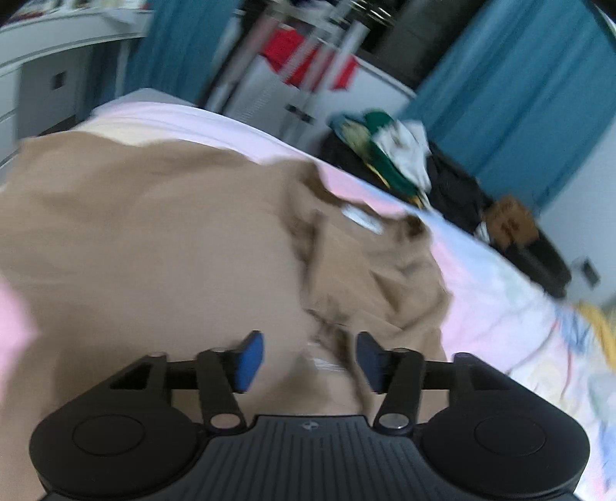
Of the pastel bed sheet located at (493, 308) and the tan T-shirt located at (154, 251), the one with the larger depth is the pastel bed sheet.
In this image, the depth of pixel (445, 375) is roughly 3 inches.
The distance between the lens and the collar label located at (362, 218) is 15 inches.
